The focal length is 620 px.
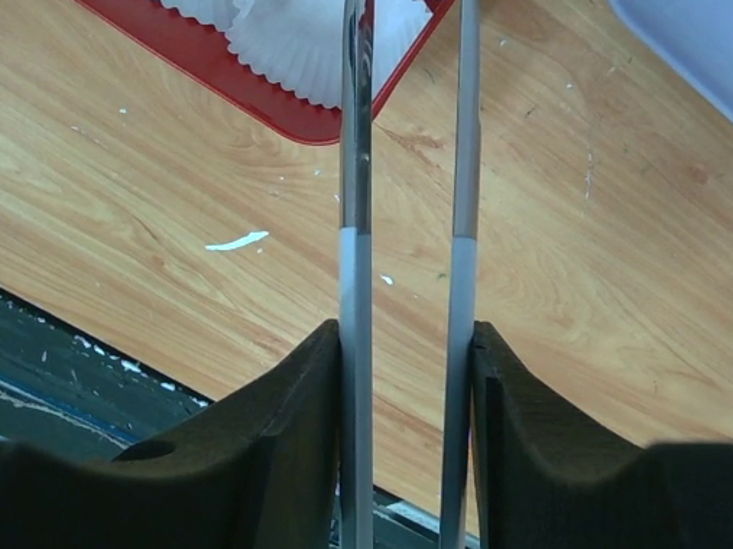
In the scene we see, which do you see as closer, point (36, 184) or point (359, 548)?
point (359, 548)

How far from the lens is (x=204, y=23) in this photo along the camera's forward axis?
0.681ft

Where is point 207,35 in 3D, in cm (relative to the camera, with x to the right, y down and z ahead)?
(-5.1, -7.9, 20.7)

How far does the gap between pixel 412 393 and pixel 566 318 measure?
95 mm

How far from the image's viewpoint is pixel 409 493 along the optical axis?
38.6 centimetres

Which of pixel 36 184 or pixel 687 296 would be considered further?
pixel 36 184

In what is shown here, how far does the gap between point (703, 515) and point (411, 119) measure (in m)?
0.225

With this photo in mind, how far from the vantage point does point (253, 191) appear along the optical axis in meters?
0.279

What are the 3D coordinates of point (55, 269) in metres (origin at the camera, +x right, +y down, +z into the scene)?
(-0.155, -0.003, 0.331)

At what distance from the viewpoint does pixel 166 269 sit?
0.316m

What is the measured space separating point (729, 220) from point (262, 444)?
0.760ft

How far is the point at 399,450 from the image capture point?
363 mm

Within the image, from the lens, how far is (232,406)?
0.095 m

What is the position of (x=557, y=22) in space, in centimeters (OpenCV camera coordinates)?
(6.7, -8.9, 21.0)

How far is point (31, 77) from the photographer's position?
10.55 inches

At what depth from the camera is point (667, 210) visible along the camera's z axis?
24.2 centimetres

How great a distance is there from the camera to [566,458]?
6.9 centimetres

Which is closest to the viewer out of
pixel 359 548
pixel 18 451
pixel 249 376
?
pixel 18 451

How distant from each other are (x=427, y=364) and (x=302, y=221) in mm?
99

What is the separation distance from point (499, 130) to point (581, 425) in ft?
0.574

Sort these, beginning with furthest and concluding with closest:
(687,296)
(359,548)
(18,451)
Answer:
(687,296), (359,548), (18,451)

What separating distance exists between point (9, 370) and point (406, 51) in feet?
1.045

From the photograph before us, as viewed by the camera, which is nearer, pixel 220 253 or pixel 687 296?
pixel 687 296
